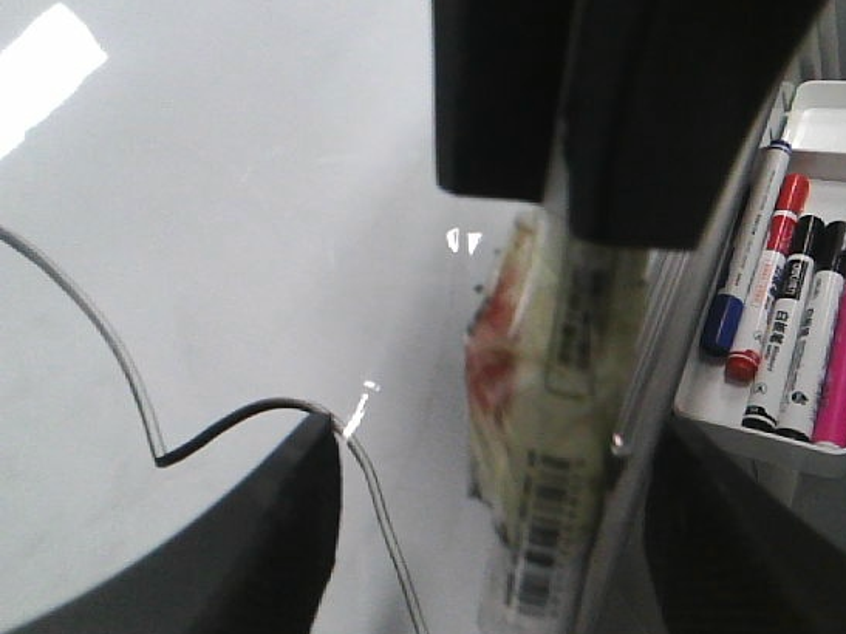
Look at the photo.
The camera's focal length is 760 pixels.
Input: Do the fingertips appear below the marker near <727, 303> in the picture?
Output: yes
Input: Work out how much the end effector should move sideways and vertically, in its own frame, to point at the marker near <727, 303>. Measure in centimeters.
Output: right by 13.3 and down by 10.2
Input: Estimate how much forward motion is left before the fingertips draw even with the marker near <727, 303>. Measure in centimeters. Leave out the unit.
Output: 28.8
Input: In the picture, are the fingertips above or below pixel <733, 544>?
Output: above
